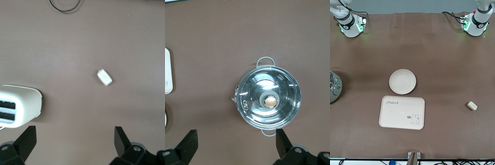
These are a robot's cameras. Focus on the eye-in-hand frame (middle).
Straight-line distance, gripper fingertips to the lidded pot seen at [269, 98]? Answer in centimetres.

29.7 cm

